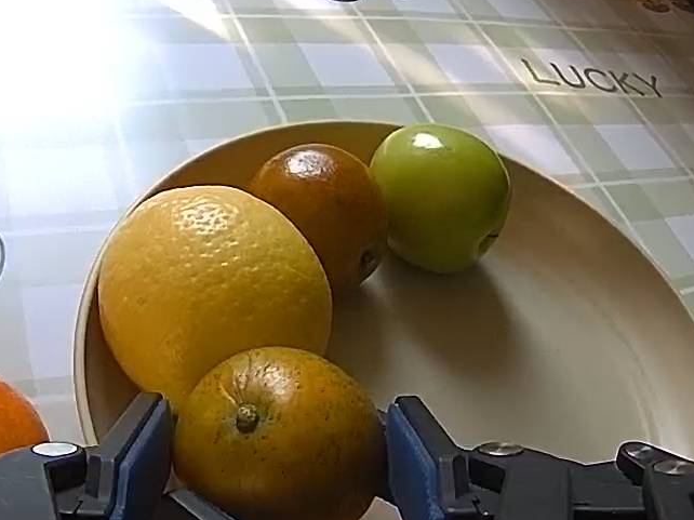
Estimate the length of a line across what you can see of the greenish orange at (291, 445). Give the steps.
Physical size ≈ 3.8 cm
Edges: (197, 382), (373, 500)
Apparent size = √((373 − 197)² + (500 − 382)²) = 212 px
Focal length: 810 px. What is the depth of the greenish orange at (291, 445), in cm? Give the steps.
Distance from the camera = focal length × physical size / apparent size = 810 × 3.8 / 212 = 14.5 cm
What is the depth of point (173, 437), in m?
0.142
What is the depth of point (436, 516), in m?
0.104
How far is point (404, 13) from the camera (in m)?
0.381
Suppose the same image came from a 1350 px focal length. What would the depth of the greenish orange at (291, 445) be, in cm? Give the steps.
Distance from the camera = focal length × physical size / apparent size = 1350 × 3.8 / 212 = 24.2 cm
